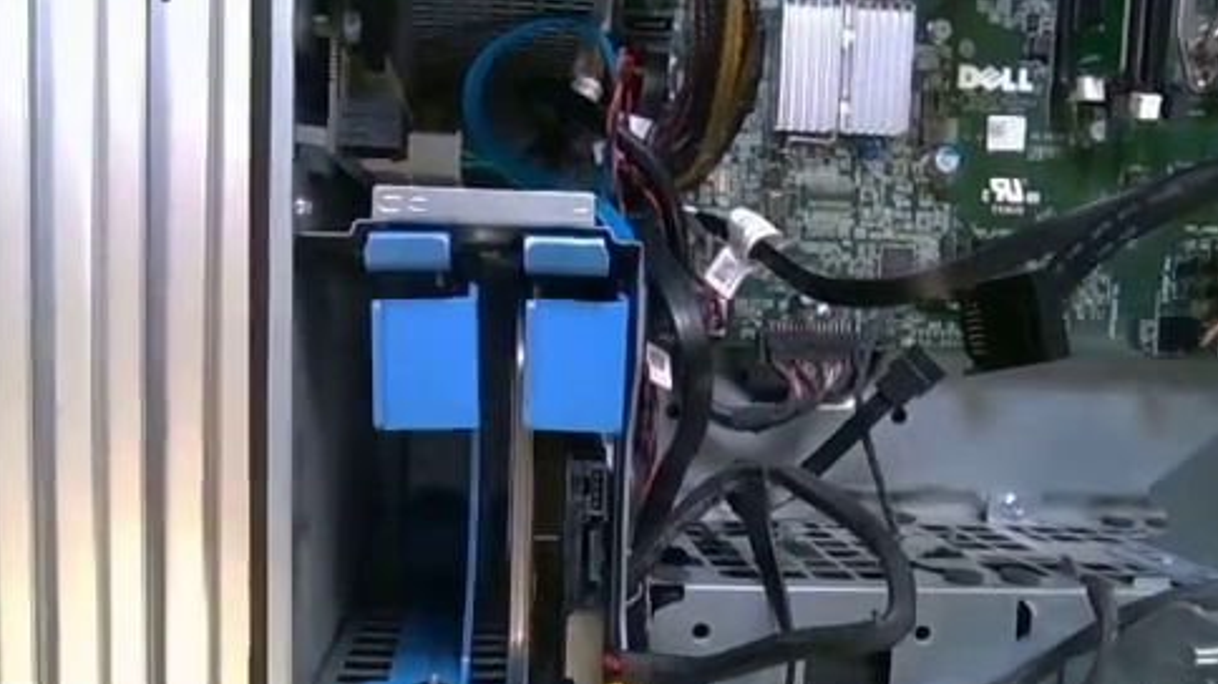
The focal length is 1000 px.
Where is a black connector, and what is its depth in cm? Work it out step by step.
Location: (1012, 318)
Edge pixels: (1005, 278), (1021, 365)
Size in pixels = √((1021 − 1005)² + (365 − 278)²) = 88 px
Actual size ≈ 1.3 cm
Distance = focal length × actual size ÷ size in pixels = 1000 × 1.3 ÷ 88 = 14.8 cm
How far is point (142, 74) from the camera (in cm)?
34.0
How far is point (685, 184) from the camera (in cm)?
27.8
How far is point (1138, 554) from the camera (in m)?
0.311
